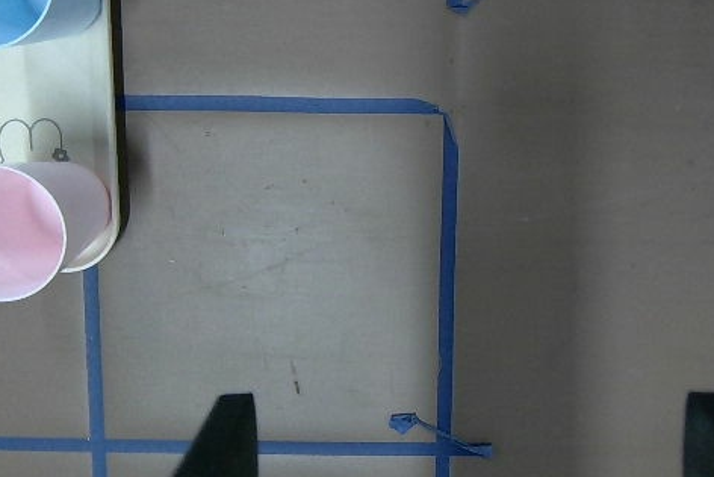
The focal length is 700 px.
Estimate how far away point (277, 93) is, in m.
0.46
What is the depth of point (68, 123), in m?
0.46
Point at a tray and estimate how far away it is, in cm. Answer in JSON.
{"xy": [34, 102], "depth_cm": 45.8}
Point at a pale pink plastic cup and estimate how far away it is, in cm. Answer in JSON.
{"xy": [11, 223], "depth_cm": 44.2}
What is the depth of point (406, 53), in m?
0.46
